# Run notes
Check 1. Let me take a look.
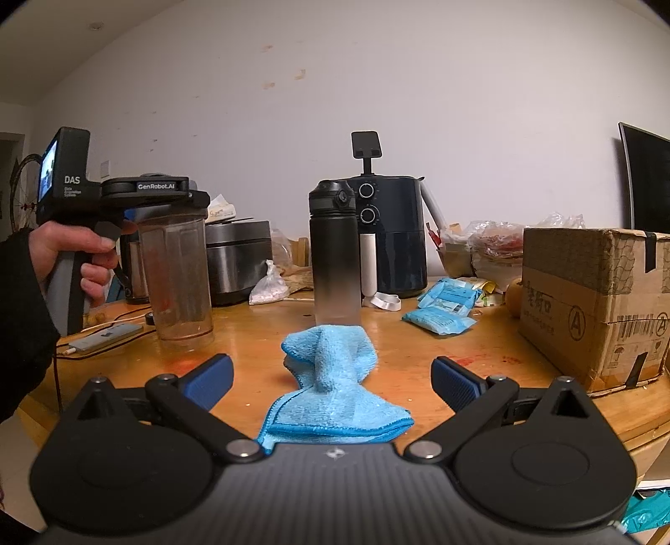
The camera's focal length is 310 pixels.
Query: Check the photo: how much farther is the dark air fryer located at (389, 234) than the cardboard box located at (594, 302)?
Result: Estimated 0.466 metres.
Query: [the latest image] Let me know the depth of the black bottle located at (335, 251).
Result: Its depth is about 0.450 metres.
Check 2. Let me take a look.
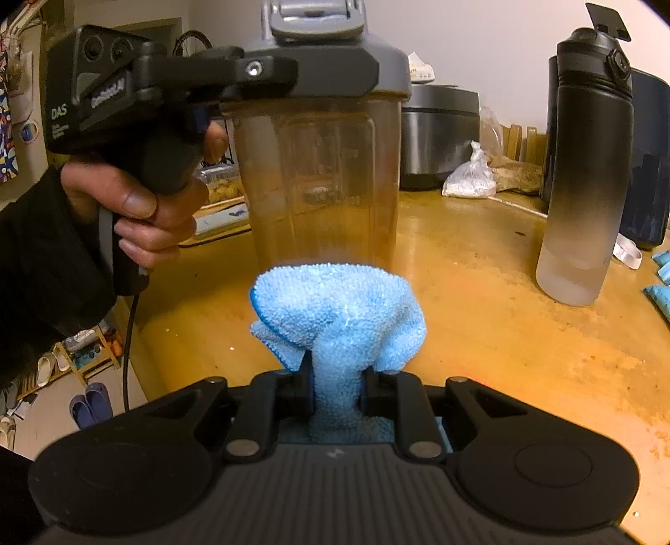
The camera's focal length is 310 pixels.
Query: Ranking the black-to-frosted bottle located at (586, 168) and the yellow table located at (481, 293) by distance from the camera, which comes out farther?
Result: The yellow table is farther.
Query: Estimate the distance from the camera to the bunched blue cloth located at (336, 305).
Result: 0.106 metres or so.
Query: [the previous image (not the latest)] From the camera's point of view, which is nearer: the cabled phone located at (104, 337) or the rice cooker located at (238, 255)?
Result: Closer: the cabled phone
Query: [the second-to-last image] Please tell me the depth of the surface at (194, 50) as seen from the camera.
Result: That's 1.103 metres.
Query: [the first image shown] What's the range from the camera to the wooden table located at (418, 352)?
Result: Somewhere near 0.408 metres.
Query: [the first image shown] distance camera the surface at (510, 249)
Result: It's roughly 0.518 metres from the lens.
